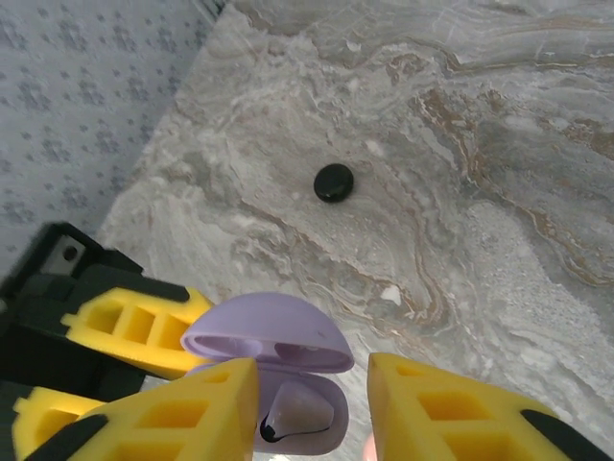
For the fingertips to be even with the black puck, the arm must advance thirty-five centimetres.
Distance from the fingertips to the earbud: one centimetre.
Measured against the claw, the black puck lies right.
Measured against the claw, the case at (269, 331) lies left.
